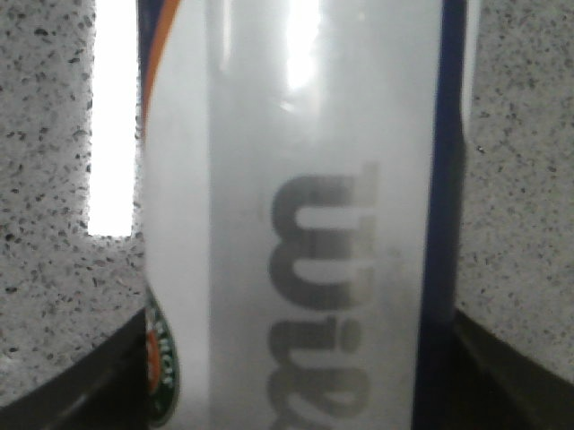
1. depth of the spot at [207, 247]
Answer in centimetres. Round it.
It's about 6 centimetres away.
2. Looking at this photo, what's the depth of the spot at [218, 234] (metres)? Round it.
Roughly 0.06 metres from the viewpoint.
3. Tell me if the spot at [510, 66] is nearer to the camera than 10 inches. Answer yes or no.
yes
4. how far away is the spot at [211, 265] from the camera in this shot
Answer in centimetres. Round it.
Its depth is about 6 centimetres.
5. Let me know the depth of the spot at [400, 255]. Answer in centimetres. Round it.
Maybe 6 centimetres.
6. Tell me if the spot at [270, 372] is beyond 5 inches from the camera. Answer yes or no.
no
